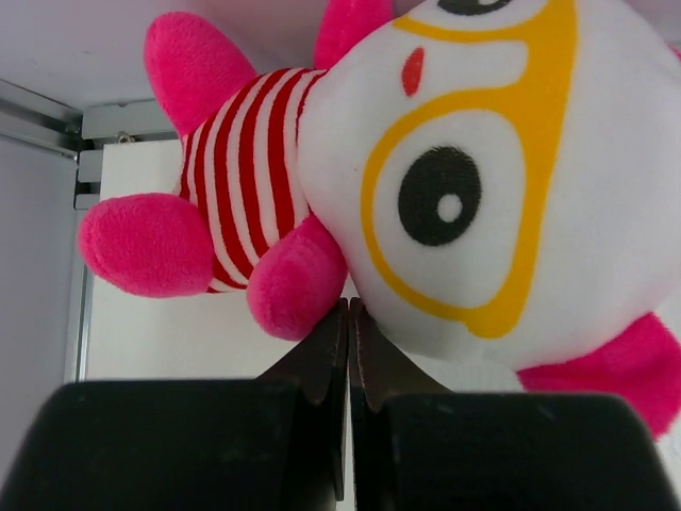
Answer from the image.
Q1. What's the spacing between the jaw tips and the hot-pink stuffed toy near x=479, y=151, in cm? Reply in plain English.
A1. The gap between the jaw tips and the hot-pink stuffed toy near x=479, y=151 is about 7.4 cm.

